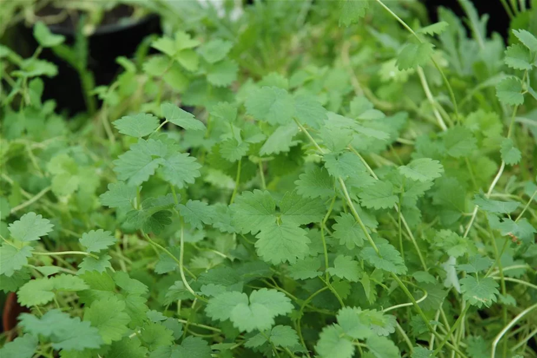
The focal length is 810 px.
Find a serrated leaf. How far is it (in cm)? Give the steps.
Position in the image: (282, 243)
Endpoints: (255, 243), (309, 242)
Span in the image = sqrt((309 - 255)^2 + (243 - 242)^2) = 54 px
True span ≈ 2.1 cm
Depth = focal length * true span / span in the image = 810 * 2.1 / 54 = 31.5 cm
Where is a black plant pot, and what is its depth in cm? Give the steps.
Position in the image: (96, 56)
Endpoints: (43, 79), (159, 26)
Span in the image = sqrt((159 - 43)^2 + (79 - 26)^2) = 128 px
True span ≈ 10.6 cm
Depth = focal length * true span / span in the image = 810 * 10.6 / 128 = 67.1 cm
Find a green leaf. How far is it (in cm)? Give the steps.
Position in the image: (249, 308)
Endpoints: (206, 309), (292, 306)
Span in the image = sqrt((292 - 206)^2 + (309 - 306)^2) = 86 px
True span ≈ 3.2 cm
Depth = focal length * true span / span in the image = 810 * 3.2 / 86 = 30.1 cm
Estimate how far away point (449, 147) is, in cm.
39.0
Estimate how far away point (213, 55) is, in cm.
43.8
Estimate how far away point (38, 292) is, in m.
0.306
